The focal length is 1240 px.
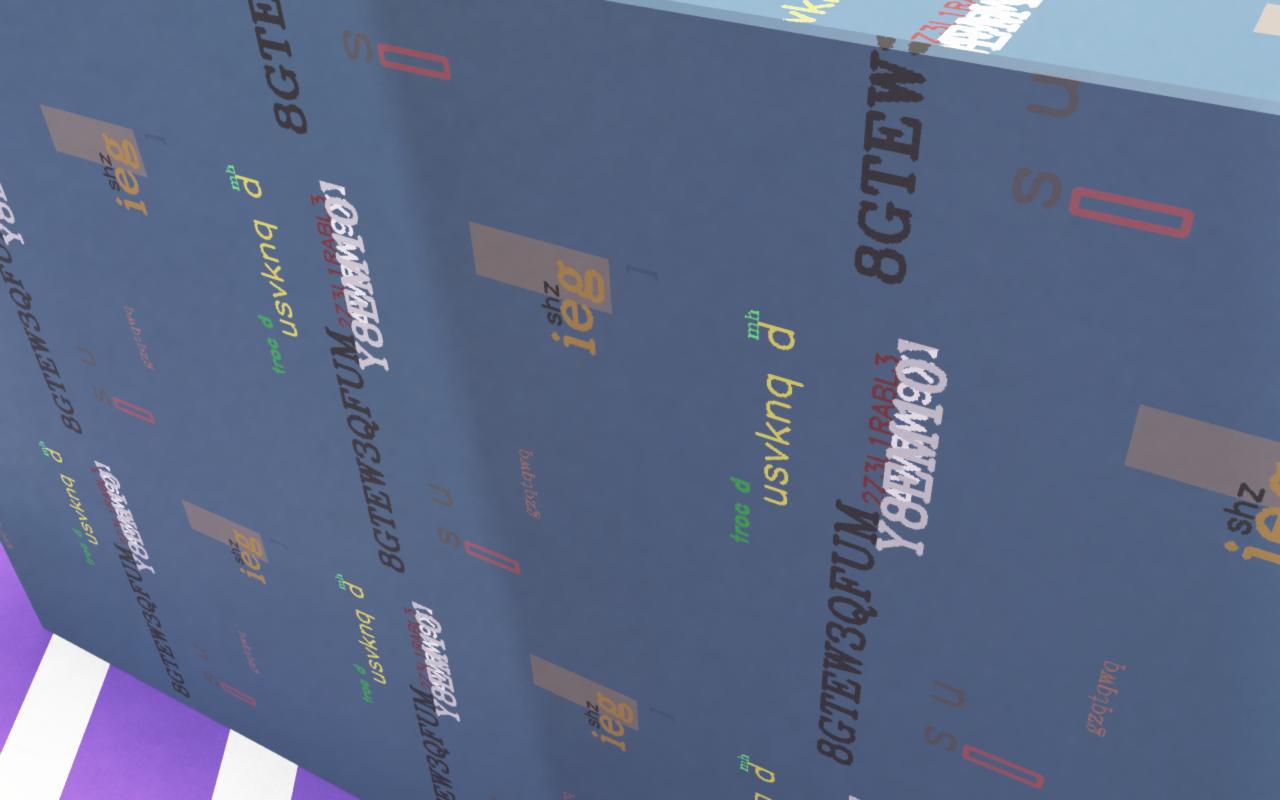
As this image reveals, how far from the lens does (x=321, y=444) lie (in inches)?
8.19

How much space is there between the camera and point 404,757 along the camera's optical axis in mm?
260

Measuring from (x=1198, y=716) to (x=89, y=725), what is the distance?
0.859ft

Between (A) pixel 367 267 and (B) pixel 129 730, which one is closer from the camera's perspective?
(A) pixel 367 267

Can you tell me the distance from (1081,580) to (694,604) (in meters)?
0.058

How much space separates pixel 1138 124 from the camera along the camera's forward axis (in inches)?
4.30

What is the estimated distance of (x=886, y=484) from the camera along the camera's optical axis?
148mm

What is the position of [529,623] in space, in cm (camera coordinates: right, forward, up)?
(-1.8, 20.6, -3.7)

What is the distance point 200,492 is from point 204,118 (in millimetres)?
90

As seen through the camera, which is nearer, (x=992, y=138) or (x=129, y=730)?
(x=992, y=138)

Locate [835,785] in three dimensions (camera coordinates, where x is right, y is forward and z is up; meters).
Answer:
(0.030, 0.187, -0.058)

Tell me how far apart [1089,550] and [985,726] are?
36 mm

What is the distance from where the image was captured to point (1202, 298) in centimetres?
11.5

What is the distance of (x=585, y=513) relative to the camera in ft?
0.595

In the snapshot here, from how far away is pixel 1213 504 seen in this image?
4.99 inches

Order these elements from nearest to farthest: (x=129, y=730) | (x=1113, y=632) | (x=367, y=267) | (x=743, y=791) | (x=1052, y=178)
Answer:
1. (x=1052, y=178)
2. (x=1113, y=632)
3. (x=367, y=267)
4. (x=743, y=791)
5. (x=129, y=730)

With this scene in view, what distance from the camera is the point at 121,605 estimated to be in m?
0.293

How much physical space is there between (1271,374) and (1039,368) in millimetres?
22

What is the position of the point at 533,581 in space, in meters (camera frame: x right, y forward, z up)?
(-0.017, 0.198, -0.029)

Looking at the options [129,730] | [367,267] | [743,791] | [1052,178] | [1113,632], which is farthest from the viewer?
[129,730]

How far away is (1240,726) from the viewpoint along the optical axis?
5.55 inches

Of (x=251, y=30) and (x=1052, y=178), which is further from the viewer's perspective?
(x=251, y=30)
